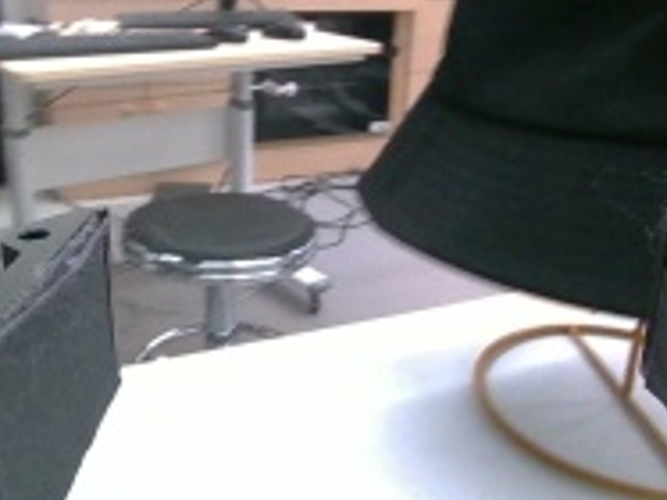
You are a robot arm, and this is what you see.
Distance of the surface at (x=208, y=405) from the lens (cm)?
40.2 centimeters.

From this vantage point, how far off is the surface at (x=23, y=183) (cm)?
164.9 centimeters.

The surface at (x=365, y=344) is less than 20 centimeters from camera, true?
No.

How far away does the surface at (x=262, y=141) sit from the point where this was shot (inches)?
106.1 inches.

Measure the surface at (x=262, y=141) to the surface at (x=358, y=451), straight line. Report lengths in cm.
238.6 centimeters.

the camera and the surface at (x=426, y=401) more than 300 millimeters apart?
Yes.

